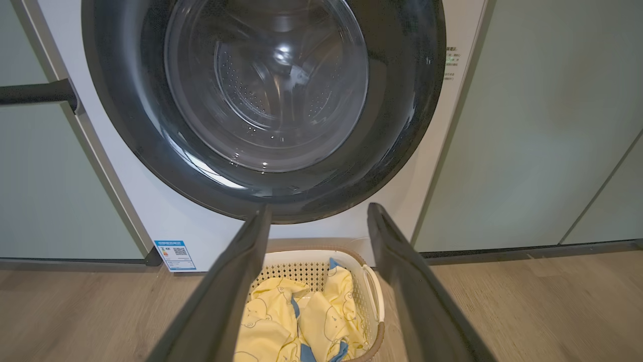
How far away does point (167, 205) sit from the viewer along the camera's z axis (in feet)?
1.62

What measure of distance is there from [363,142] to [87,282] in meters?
0.82

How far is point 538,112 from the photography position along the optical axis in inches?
16.36

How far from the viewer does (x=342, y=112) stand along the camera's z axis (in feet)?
1.31

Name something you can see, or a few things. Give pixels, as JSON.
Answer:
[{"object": "dark bar", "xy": [34, 92]}]

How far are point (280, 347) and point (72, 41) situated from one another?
58.5 centimetres

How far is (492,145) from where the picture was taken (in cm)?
44.8

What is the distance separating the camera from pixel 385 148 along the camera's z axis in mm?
396

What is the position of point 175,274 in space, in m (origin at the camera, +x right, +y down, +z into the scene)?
(-0.398, 0.268, 0.663)

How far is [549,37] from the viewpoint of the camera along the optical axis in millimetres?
347

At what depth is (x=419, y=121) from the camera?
364 millimetres

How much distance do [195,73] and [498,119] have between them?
0.51 metres

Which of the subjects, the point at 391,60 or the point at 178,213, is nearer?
the point at 391,60

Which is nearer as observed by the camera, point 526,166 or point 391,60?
point 391,60

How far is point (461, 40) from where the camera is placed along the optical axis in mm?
343

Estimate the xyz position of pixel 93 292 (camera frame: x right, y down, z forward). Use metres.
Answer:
(-0.596, 0.303, 0.612)

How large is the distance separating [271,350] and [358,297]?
195 mm

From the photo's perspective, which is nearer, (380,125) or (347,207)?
(380,125)
